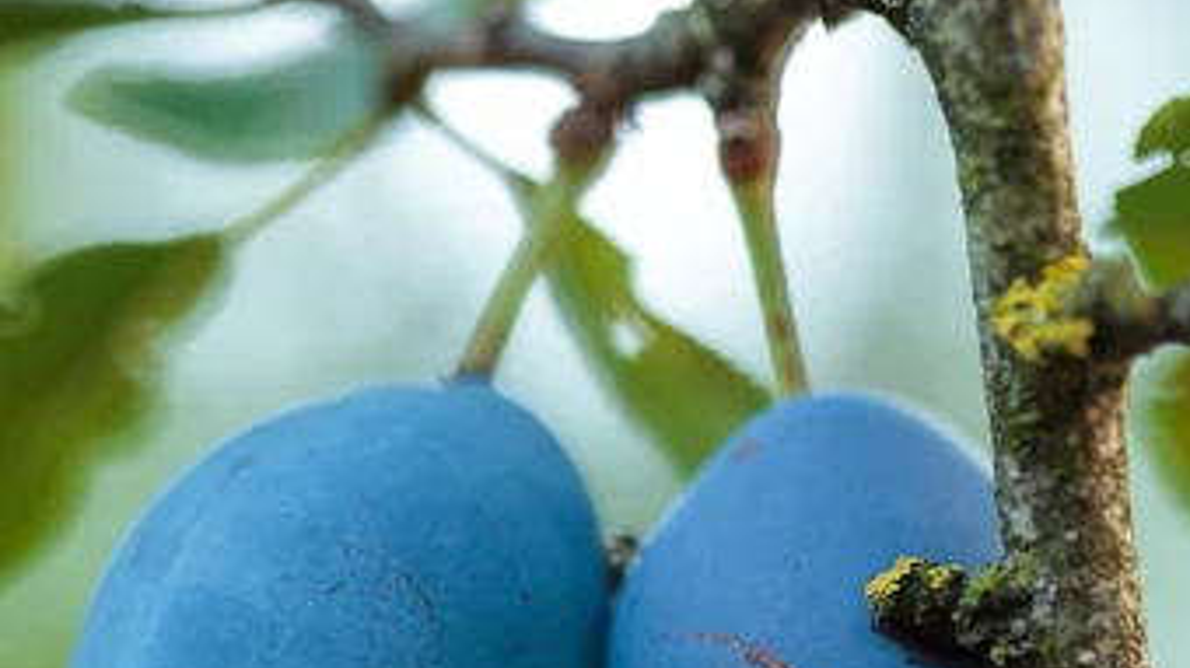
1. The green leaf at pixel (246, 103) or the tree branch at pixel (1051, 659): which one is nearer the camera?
The tree branch.
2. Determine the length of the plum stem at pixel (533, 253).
0.8 inches.
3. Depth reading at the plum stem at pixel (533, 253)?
9.9 inches.
